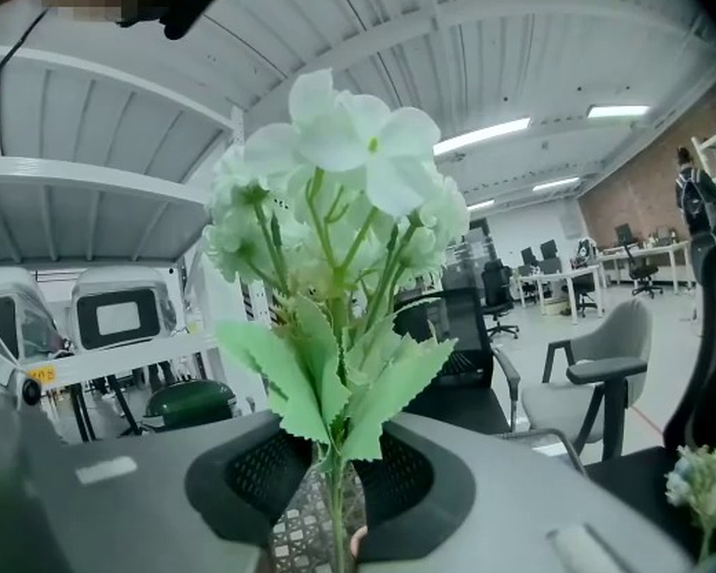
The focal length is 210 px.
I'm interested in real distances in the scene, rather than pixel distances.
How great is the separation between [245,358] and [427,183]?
0.294ft

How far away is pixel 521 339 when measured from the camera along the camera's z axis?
243.3cm

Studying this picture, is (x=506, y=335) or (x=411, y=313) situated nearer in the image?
(x=411, y=313)

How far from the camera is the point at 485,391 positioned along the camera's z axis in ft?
2.85

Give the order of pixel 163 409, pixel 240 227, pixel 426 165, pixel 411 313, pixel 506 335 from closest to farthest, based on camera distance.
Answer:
pixel 426 165
pixel 240 227
pixel 163 409
pixel 411 313
pixel 506 335

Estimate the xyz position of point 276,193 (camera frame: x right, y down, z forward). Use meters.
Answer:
(-0.033, -0.039, 0.079)

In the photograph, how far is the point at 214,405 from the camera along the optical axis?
0.50 m

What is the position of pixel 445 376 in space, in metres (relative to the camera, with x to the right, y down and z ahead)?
(0.458, 0.455, 0.982)

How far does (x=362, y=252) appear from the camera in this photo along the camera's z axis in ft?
0.28

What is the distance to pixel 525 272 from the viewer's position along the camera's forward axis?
3.71m

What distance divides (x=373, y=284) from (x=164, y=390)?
0.75 meters

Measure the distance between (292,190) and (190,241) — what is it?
956 millimetres

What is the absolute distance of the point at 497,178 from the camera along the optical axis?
3.70m

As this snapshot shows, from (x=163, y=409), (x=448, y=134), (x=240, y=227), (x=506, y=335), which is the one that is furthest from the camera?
(x=506, y=335)

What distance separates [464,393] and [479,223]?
4.92 meters

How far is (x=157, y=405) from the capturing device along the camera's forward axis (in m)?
0.38

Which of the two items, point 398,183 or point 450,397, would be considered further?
point 450,397

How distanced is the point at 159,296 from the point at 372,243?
0.70 metres

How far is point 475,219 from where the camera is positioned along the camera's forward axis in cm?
474.0

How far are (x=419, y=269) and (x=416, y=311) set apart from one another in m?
1.09

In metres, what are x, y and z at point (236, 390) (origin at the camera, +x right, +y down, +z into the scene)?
(-0.585, 0.501, 0.828)

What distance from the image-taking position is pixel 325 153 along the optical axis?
0.209ft

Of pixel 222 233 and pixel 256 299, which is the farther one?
pixel 256 299
